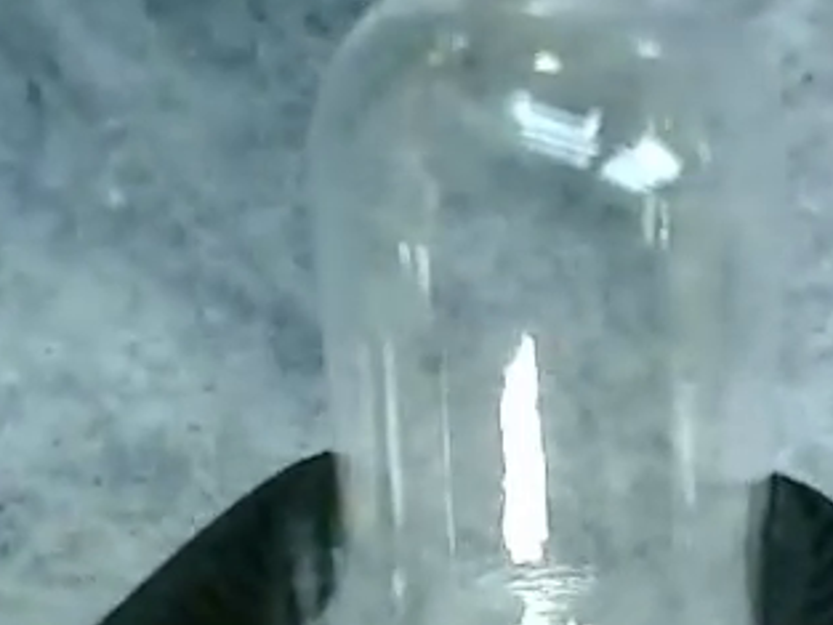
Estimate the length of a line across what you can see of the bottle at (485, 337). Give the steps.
True size ≈ 4.1 cm
Endpoints: (327, 334), (723, 342)
Size in pixels = √((723 − 327)² + (342 − 334)²) = 396 px
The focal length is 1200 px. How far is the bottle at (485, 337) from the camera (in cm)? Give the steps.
Distance from the camera = focal length × true size / size in pixels = 1200 × 4.1 / 396 = 12.4 cm
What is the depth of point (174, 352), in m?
0.13
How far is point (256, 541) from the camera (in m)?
0.11
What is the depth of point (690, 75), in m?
0.11
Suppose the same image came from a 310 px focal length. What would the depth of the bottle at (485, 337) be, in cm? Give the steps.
Distance from the camera = focal length × true size / size in pixels = 310 × 4.1 / 396 = 3.2 cm
